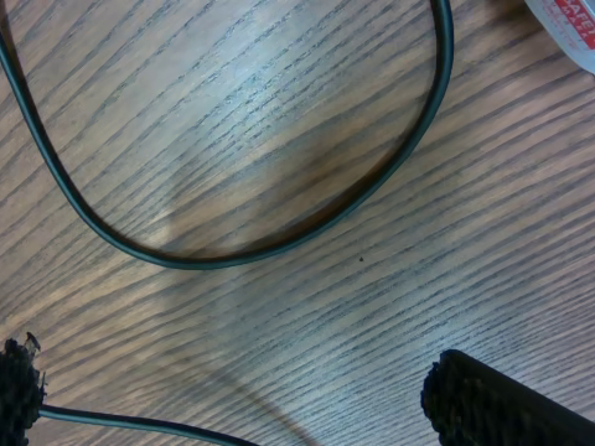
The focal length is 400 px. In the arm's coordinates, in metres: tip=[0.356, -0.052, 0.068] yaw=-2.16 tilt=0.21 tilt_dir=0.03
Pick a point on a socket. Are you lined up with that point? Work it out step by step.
Socket: at (590, 36)
Going straight down, the gripper lands at: (264, 261)
Gap right in the picture ≈ 0.082 m
Gap up in the picture ≈ 0.077 m
Picture right, in the arm's axes = (cos(yaw), sin(yaw)) = (cos(-2.16), sin(-2.16)) = (-0.556, -0.831)
Picture up, in the arm's axes = (-sin(yaw), cos(yaw)) = (0.831, -0.556)
Move = gap right · picture right + gap up · picture up = 0.082 · (-0.556, -0.831) + 0.077 · (0.831, -0.556) = (0.018, -0.111) m
Target = tip + move = (0.356, -0.052) + (0.018, -0.111) = (0.374, -0.163) m
Length of the move = √(0.018² + (-0.111)²) = 0.112 m
Lined up (within 0.02 m)? 0.112 ≥ 0.02, so no
